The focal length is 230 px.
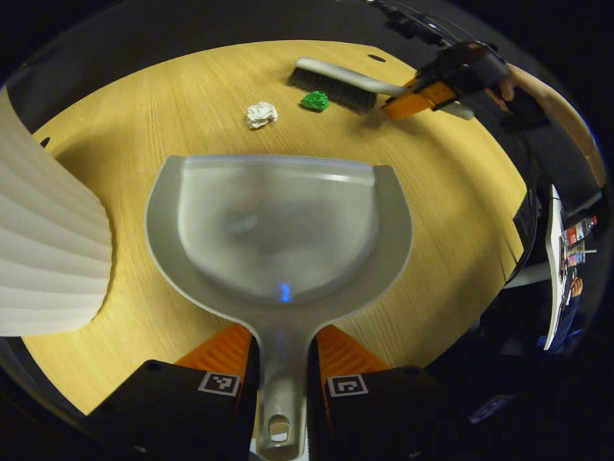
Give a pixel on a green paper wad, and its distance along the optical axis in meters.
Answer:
(315,100), 0.231 meters

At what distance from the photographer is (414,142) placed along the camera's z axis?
0.272 metres

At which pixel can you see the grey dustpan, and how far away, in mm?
(278,224), 165 mm

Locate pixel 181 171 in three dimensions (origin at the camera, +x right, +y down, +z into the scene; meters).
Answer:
(-0.104, -0.057, 0.158)

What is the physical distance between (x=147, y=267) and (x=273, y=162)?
14.9 centimetres

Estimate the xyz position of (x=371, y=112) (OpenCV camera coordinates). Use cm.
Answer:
(10.1, -19.4, 27.2)

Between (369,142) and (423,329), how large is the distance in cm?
24.8

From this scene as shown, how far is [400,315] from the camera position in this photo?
0.186m

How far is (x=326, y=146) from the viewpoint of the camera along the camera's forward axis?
0.229 metres

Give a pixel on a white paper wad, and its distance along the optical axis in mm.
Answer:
(261, 114), 192 mm

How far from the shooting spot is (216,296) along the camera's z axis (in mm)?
130

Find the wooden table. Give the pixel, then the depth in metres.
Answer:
[447, 205], 0.243 metres

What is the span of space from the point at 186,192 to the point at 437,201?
0.902 feet

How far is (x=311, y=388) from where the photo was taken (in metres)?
0.070

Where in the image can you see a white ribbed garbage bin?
(25,239)

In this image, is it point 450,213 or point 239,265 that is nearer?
point 239,265

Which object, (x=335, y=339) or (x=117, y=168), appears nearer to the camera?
(x=335, y=339)

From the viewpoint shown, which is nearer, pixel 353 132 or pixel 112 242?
pixel 112 242

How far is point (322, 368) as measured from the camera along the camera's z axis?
8.2 centimetres

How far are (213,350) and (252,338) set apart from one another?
0.024 meters

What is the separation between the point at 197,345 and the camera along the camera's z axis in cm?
14.2

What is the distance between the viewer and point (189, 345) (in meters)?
0.140
